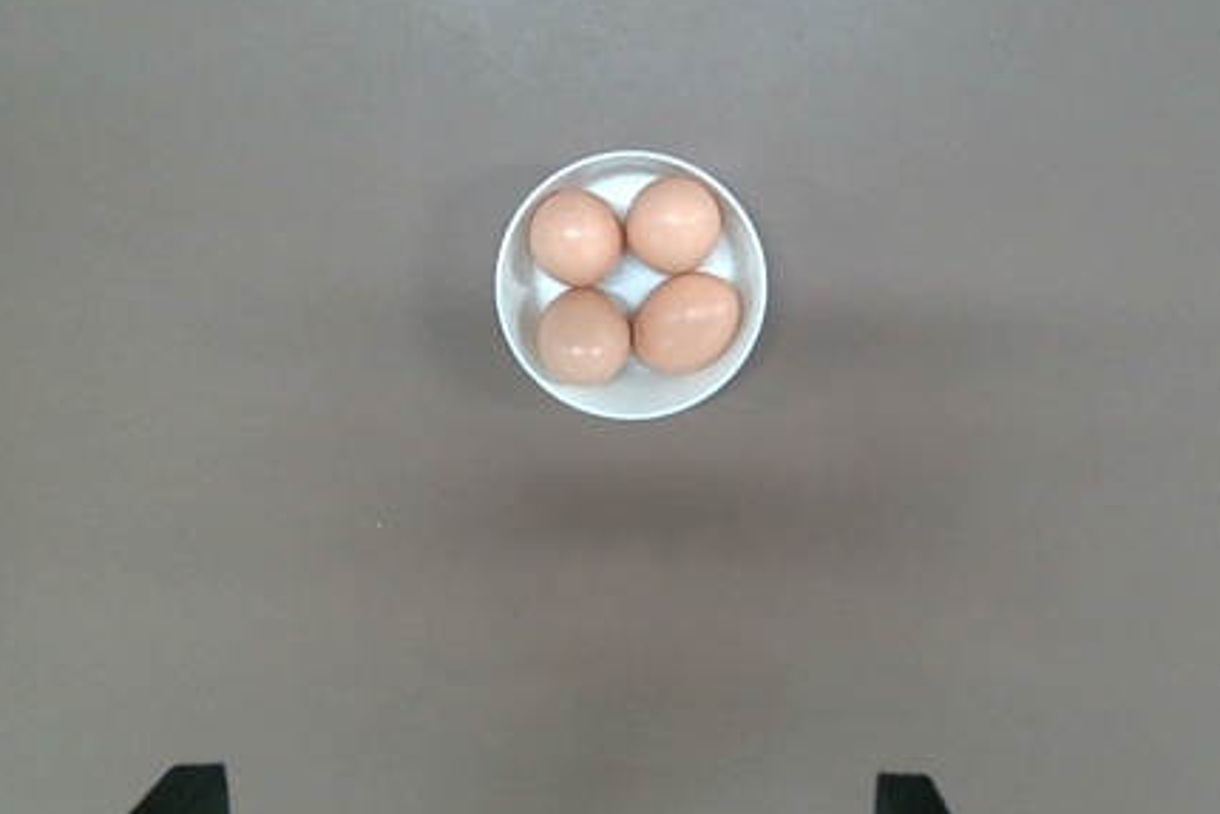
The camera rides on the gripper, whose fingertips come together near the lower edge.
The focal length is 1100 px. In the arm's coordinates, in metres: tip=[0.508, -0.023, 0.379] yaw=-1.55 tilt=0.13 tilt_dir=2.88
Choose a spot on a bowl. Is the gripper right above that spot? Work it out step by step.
Bowl: pixel (642, 392)
Spot straight below the gripper: (629, 349)
Gap right in the image ~ 0.006 m
Gap up in the image ~ -0.022 m
Image right, in the arm's axes = (cos(yaw), sin(yaw)) = (cos(-1.55), sin(-1.55)) = (0.021, -1.000)
Image up, in the arm's axes = (-sin(yaw), cos(yaw)) = (1.000, 0.021)
Move = gap right * image right + gap up * image up = 0.006 * (0.021, -1.000) + (-0.022) * (1.000, 0.021) = (-0.022, -0.006) m
Goal = tip + move = (0.508, -0.023) + (-0.022, -0.006) = (0.486, -0.029) m
Length of the move = sqrt((-0.022)**2 + (-0.006)**2) = 0.023 m
Lined up (within 0.02 m)? 0.023 >= 0.02, so no
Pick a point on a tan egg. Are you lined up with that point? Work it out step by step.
Tan egg: pixel (688, 321)
Spot straight below the gripper: (629, 349)
Gap right in the image ~ 0.026 m
Gap up in the image ~ 0.012 m
Image right, in the arm's axes = (cos(yaw), sin(yaw)) = (cos(-1.55), sin(-1.55)) = (0.021, -1.000)
Image up, in the arm's axes = (-sin(yaw), cos(yaw)) = (1.000, 0.021)
Move = gap right * image right + gap up * image up = 0.026 * (0.021, -1.000) + 0.012 * (1.000, 0.021) = (0.013, -0.026) m
Goal = tip + move = (0.508, -0.023) + (0.013, -0.026) = (0.521, -0.049) m
Length of the move = sqrt(0.013**2 + (-0.026)**2) = 0.029 m
Lined up (within 0.02 m)? 0.029 >= 0.02, so no
